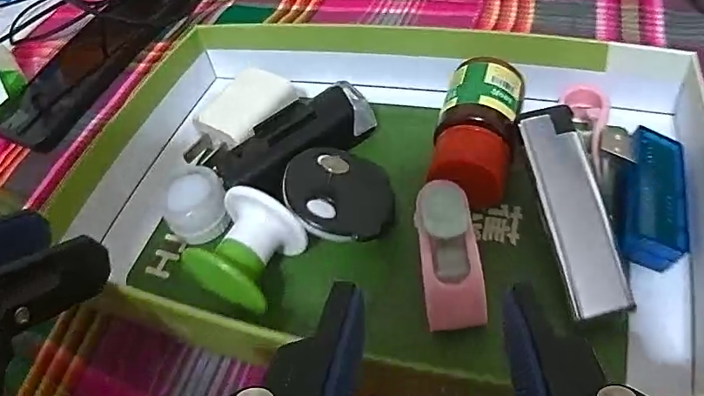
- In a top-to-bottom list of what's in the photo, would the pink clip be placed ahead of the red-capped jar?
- No.
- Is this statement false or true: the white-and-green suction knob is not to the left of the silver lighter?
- False.
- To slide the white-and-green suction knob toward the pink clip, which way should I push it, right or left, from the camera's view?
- Right.
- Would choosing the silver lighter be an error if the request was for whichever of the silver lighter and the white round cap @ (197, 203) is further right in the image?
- No.
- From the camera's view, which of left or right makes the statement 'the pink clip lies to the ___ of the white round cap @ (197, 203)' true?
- Right.
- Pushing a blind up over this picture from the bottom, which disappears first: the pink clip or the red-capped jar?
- The pink clip.
